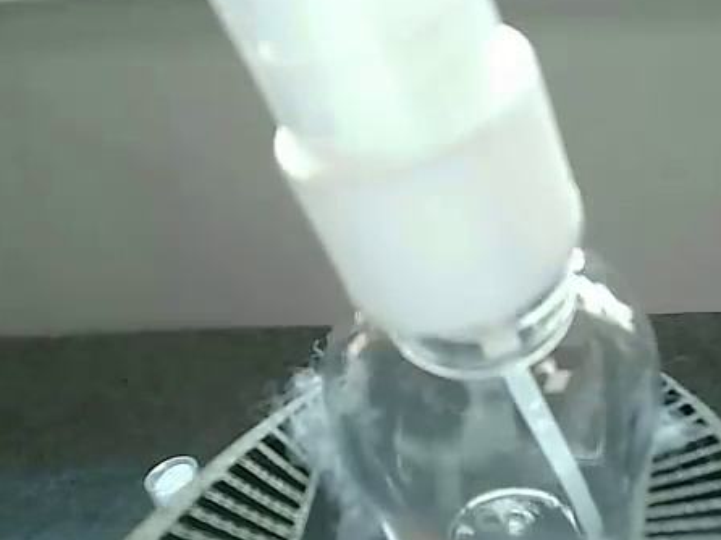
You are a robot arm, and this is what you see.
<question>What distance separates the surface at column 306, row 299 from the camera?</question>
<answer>502 mm</answer>
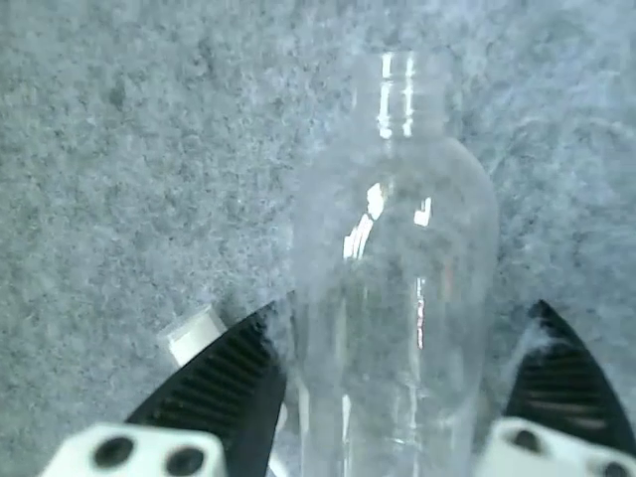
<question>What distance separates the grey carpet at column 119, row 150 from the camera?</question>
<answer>122 mm</answer>
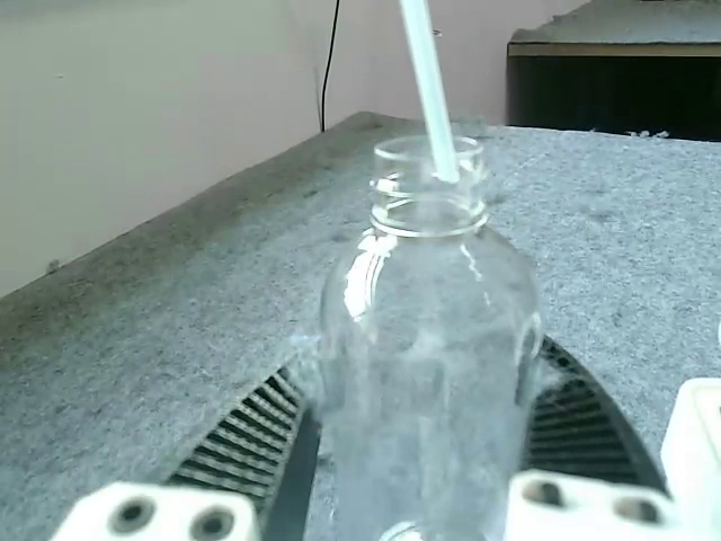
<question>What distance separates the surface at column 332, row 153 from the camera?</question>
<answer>631 mm</answer>
